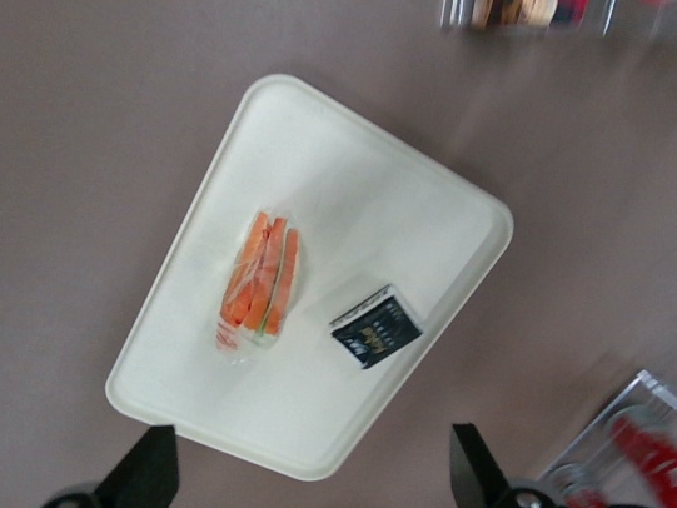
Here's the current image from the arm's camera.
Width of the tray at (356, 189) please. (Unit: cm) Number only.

27.0

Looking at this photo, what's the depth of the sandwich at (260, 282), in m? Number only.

0.377

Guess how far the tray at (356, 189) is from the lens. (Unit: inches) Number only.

16.7

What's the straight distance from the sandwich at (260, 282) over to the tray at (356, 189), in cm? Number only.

12.0

